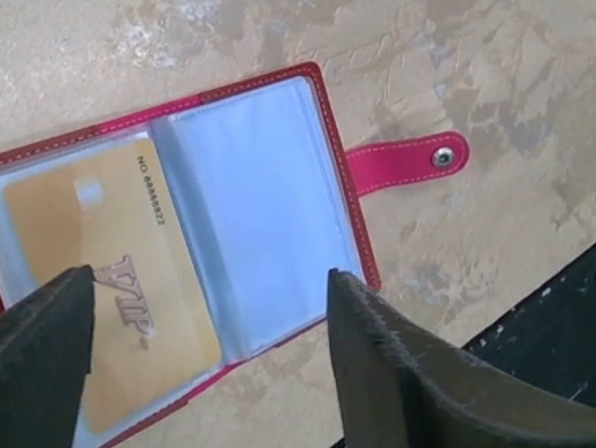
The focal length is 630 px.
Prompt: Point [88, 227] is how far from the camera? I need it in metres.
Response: I'd estimate 0.20 metres.

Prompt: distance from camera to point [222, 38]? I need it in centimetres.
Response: 24 centimetres.

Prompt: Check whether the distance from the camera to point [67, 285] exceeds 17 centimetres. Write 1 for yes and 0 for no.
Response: 0

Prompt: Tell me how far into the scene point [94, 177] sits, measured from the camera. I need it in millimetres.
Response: It's about 204 millimetres away.

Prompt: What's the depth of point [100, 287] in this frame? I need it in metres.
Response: About 0.21 metres from the camera.

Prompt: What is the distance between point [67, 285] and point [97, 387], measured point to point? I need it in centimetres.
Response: They're about 10 centimetres apart.

